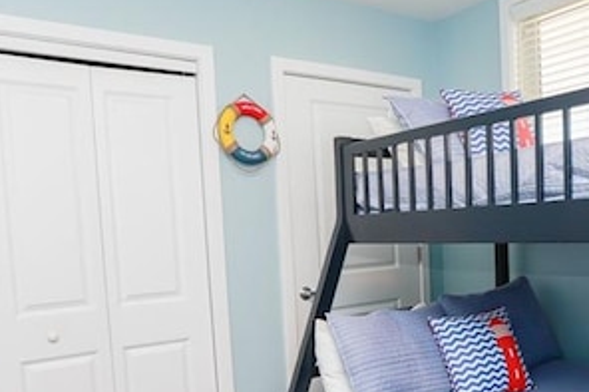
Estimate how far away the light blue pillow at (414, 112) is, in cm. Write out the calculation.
Opposite edges: (392, 112), (448, 110)
Actual span ≈ 24.7 cm
Apparent span = √((448 − 392)² + (112 − 110)²) = 56 px
Focal length ≈ 610 px
Depth = focal length × actual span ÷ apparent span = 610 × 24.7 ÷ 56 = 269.1 cm
